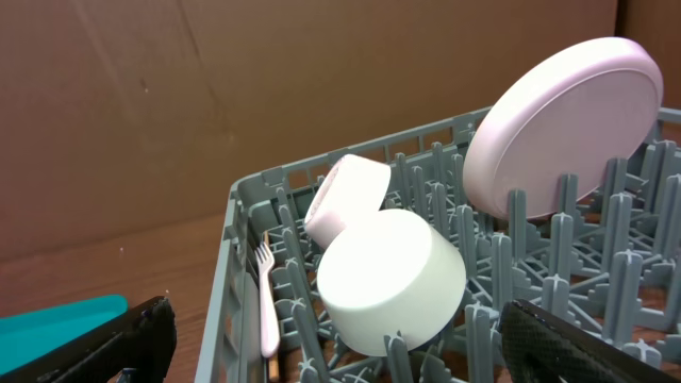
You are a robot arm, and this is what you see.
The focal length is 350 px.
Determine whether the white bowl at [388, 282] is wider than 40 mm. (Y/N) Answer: Y
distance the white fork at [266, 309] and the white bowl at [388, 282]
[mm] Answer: 141 mm
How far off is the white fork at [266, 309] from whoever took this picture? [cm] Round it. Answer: 32 cm
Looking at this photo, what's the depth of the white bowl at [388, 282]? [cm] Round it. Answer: 23 cm
